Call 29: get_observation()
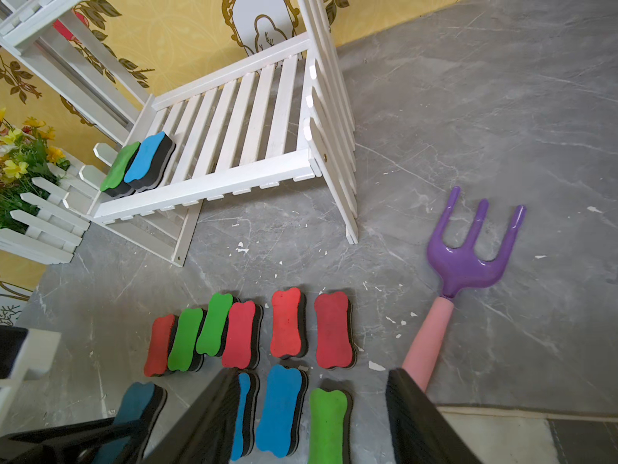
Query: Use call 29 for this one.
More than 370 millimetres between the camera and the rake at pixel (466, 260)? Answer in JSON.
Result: {"result": false}
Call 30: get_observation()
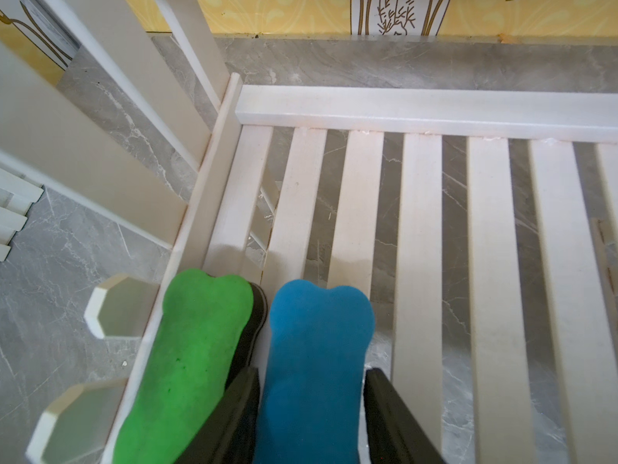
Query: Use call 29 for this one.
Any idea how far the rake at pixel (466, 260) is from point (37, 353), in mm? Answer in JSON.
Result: {"result_mm": 365}
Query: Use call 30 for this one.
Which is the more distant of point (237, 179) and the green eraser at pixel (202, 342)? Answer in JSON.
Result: {"result": "point (237, 179)"}
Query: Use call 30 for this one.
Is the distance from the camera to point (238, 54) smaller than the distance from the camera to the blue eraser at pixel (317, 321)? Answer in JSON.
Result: {"result": false}
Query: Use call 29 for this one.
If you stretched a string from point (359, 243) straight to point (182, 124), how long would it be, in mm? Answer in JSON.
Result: {"result_mm": 277}
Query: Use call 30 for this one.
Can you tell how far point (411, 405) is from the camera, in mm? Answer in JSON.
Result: {"result_mm": 98}
